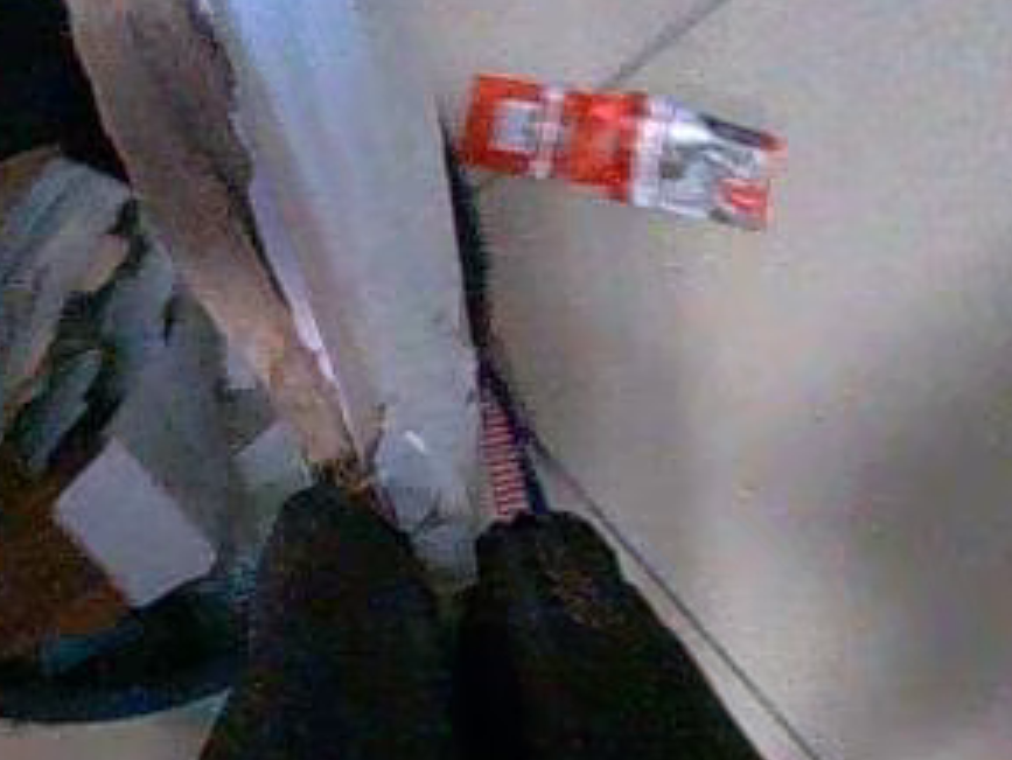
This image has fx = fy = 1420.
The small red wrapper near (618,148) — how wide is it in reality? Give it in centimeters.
5.9cm
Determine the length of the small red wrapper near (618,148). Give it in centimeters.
17.1cm
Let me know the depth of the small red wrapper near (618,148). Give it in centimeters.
75.6cm
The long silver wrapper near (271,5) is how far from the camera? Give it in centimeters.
8.9cm
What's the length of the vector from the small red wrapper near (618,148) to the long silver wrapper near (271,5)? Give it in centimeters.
69.7cm
